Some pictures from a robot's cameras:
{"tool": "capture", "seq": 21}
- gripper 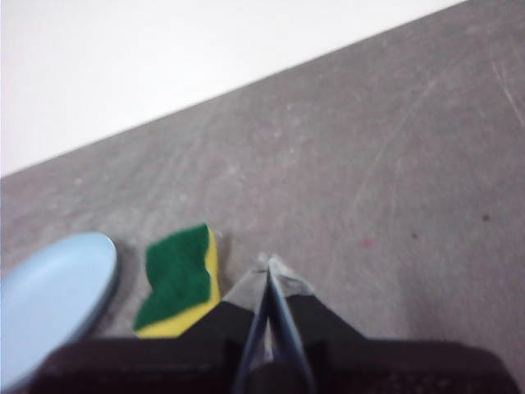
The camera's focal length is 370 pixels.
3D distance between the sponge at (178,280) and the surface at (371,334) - 6.3 inches
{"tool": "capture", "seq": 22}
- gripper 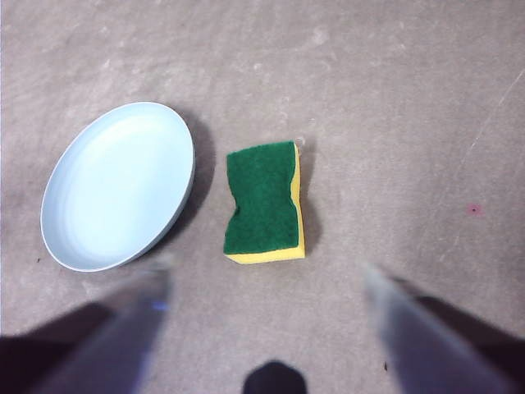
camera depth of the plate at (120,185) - 16.6 inches
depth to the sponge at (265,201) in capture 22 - 12.2 inches
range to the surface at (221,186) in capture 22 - 14.8 inches
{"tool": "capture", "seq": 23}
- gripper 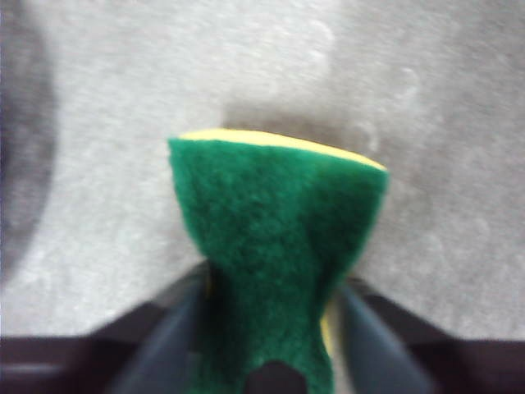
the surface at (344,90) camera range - 5.1 inches
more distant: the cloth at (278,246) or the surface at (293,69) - The surface at (293,69)
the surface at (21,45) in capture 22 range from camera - 25.6 inches
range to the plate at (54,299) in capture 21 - 16.1 inches
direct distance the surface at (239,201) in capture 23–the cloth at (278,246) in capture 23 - 0.7 inches
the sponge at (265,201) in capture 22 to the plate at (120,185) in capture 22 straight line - 7.8 inches
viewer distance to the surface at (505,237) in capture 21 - 10.3 inches
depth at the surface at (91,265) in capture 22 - 14.6 inches
